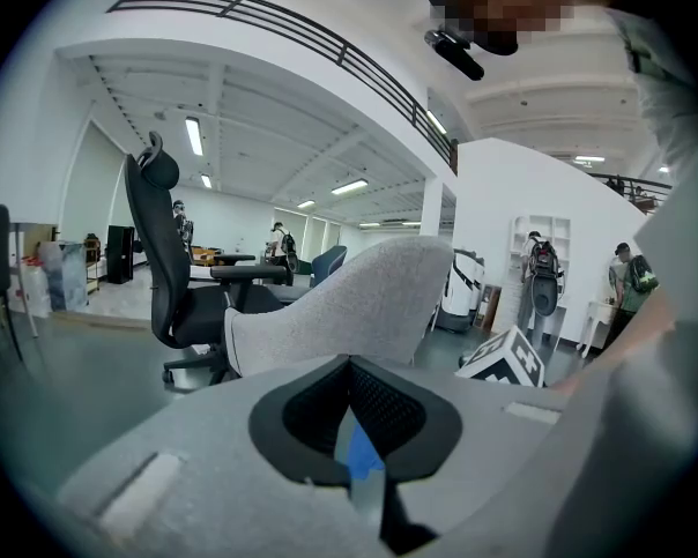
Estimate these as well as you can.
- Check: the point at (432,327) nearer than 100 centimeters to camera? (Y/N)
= N
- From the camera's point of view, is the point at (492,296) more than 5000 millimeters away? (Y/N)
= N
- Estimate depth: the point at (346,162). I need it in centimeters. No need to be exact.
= 302
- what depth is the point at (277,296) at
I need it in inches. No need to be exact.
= 43
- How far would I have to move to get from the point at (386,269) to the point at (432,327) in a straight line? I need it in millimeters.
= 2208
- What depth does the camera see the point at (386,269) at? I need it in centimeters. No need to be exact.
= 19
